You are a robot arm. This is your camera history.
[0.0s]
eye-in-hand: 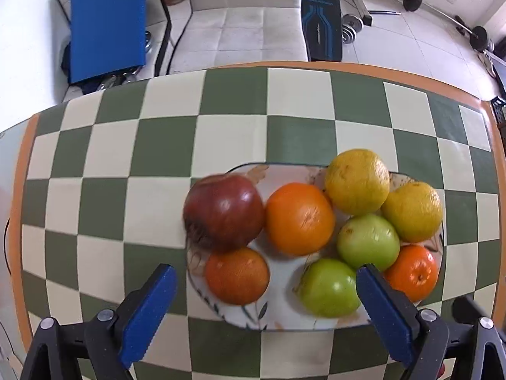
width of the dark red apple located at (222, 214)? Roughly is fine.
roughly 63 mm
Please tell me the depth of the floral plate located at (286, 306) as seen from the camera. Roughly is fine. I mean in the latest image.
roughly 215 mm
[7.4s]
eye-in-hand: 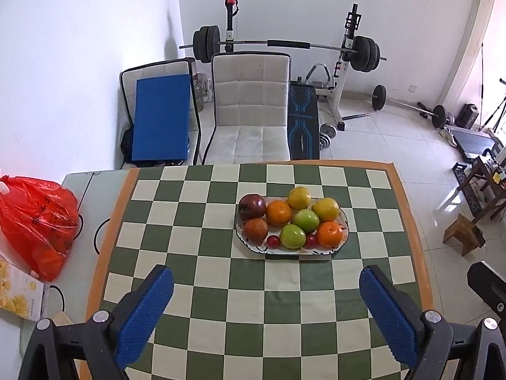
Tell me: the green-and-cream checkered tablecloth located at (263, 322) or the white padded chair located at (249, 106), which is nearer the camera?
the green-and-cream checkered tablecloth
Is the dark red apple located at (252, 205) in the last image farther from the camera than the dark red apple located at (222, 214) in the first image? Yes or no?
yes
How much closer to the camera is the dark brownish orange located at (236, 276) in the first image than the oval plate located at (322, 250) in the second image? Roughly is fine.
357 mm
